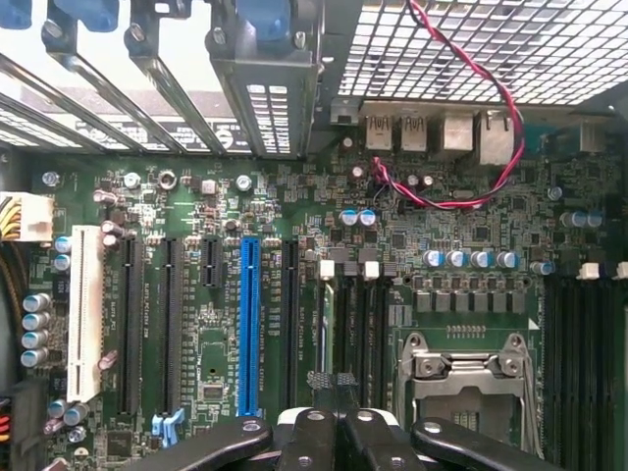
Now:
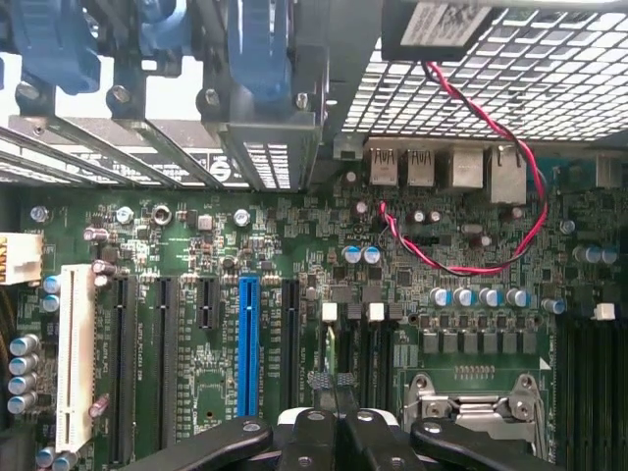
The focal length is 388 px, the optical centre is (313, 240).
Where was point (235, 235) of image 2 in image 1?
[237, 199]
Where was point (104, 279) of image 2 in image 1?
[113, 239]
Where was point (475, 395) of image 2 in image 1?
[466, 353]
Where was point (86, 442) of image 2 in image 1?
[95, 395]
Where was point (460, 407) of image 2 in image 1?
[452, 364]
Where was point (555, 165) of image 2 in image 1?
[543, 133]
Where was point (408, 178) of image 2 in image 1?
[402, 143]
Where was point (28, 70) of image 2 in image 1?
[54, 2]
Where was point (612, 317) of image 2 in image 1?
[597, 276]
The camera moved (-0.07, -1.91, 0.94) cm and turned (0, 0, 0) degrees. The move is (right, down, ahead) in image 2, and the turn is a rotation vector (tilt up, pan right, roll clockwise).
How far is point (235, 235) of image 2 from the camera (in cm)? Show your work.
Same point in image 1: (237, 199)
Lens distortion: small
Corrected for the turn = (237, 199) rotated by (0, 0, 0) degrees = (237, 199)
Shift in y = 199 - 235 = -36 px
Pixels from centre = 199 - 240 = -41 px
Depth = (focal length * move down - pixels from centre * move ahead) / shift = (388 * (-1.91) - (-41) * 0.94) / (-36) = (-741.08 - (-38.54)) / (-36) = -702.54 / (-36) = 19.5 cm
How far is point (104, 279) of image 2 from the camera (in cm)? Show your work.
Same point in image 1: (113, 239)
Lens distortion: small
Corrected for the turn = (113, 239) rotated by (0, 0, 0) degrees = (113, 239)
Shift in y = 239 - 279 = -40 px
Pixels from centre = 239 - 240 = -1 px
Depth = (focal length * move down - pixels from centre * move ahead) / shift = (388 * (-1.91) - (-1) * 0.94) / (-40) = (-741.08 - (-0.94)) / (-40) = -740.14 / (-40) = 18.5 cm
